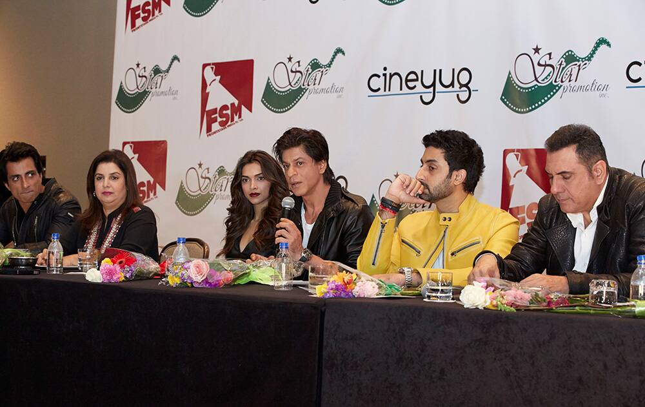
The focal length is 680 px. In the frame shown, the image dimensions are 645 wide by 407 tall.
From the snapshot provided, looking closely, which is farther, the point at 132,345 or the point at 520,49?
the point at 520,49

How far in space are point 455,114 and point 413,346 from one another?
225 centimetres

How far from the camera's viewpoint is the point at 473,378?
59.6 inches

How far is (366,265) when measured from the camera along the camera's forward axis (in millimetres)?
2822

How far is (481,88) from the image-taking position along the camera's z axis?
358 cm

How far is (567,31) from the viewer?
3371 millimetres

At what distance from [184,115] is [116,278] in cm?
252

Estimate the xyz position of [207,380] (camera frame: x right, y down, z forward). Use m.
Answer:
(-0.31, 0.48, 1.84)

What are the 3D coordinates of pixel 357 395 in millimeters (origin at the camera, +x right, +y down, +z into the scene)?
(84, 460, 1638)

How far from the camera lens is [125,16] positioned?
4.89m

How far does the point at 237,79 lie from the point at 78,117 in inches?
84.1

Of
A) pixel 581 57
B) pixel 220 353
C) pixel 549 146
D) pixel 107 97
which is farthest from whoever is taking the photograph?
pixel 107 97

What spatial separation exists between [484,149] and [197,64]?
2.08 m

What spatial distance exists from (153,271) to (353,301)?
1.04 metres

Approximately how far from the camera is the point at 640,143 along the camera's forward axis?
3.17 metres

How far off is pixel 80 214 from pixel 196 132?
0.98 meters

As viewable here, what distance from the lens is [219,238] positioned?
4414mm

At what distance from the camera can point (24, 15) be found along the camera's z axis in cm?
628

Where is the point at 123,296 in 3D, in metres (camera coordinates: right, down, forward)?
(-0.60, 0.28, 2.06)

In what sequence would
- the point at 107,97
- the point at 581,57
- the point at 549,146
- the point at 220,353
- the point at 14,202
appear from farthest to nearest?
the point at 107,97, the point at 14,202, the point at 581,57, the point at 549,146, the point at 220,353

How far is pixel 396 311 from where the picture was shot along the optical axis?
64.2 inches

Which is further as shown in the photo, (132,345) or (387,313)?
(132,345)

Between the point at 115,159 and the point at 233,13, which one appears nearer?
the point at 115,159
